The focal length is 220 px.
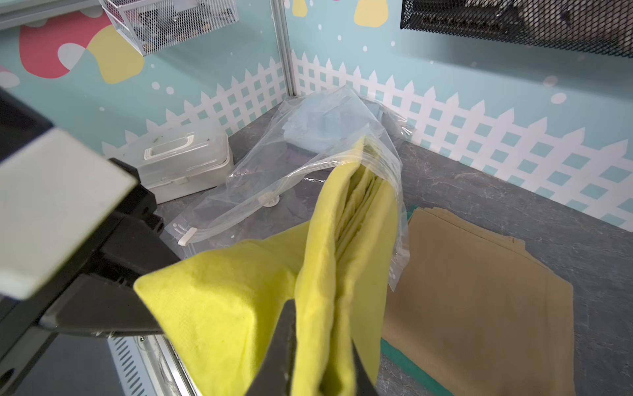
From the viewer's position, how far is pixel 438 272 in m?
0.392

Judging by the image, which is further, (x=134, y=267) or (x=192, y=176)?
(x=192, y=176)

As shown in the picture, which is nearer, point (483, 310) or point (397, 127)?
point (483, 310)

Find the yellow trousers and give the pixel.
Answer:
[356,213]

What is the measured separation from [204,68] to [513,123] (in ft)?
2.822

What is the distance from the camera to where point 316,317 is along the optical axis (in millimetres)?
72

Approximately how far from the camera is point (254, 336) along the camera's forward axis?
4.27 inches

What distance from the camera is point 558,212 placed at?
0.508 m

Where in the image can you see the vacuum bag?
(308, 160)

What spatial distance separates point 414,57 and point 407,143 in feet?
0.730

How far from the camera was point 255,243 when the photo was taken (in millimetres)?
149

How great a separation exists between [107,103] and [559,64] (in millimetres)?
1010

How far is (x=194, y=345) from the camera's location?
0.113 m

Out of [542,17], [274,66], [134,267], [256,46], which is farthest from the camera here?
[274,66]

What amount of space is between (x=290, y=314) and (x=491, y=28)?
1.523 feet

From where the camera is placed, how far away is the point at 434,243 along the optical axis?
41.9 centimetres

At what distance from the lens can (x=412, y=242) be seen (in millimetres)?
426

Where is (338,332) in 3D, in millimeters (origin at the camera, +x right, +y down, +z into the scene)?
(9, 43, 73)

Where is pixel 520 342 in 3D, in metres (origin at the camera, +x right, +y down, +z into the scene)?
(0.304, 0.205, 0.321)
